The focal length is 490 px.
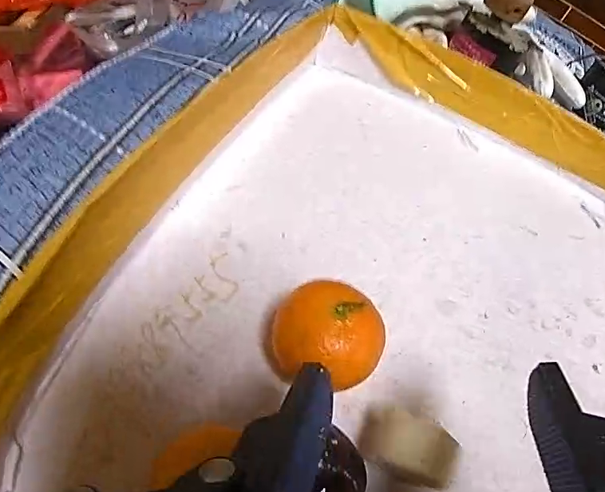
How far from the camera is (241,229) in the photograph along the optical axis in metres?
0.197

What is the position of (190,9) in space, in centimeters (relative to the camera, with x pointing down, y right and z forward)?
(-42.4, -22.8, 81.8)

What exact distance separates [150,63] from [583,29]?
113.7 centimetres

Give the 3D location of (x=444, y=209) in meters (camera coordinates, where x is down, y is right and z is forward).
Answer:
(-0.018, 0.069, 0.233)

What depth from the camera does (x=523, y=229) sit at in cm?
23.7

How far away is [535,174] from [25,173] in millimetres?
268

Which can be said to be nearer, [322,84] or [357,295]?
[357,295]

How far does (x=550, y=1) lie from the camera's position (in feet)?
3.164

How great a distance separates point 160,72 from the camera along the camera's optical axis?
0.764ft

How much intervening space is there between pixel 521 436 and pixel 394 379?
54 millimetres

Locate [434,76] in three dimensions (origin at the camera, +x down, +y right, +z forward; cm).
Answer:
(-10.1, 7.4, 27.1)

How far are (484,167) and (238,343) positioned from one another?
0.578 feet

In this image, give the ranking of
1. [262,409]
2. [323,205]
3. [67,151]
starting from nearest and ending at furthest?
[262,409] < [67,151] < [323,205]

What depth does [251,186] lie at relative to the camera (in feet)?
0.697

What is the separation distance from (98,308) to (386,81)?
206mm

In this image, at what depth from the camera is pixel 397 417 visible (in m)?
0.141

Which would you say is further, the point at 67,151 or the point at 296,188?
the point at 296,188

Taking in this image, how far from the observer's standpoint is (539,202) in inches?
10.05

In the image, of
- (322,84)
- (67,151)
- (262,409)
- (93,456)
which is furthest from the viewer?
(322,84)

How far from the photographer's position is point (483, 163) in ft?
0.871

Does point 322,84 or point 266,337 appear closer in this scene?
point 266,337

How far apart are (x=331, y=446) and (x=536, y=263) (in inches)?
5.98

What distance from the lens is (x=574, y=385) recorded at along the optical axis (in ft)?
0.591
